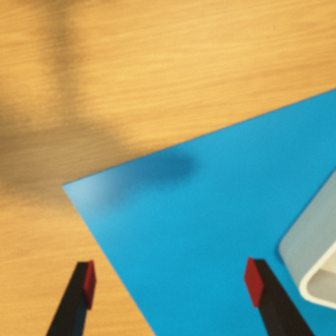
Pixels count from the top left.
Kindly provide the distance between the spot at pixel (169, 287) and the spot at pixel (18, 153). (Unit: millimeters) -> Approximately 196mm
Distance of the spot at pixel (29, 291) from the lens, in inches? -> Approximately 11.9in
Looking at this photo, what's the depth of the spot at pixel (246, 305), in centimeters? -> Approximately 32.1cm
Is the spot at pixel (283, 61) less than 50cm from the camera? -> Yes
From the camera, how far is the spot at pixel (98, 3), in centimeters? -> Approximately 18.4cm
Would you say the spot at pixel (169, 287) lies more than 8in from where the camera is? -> Yes
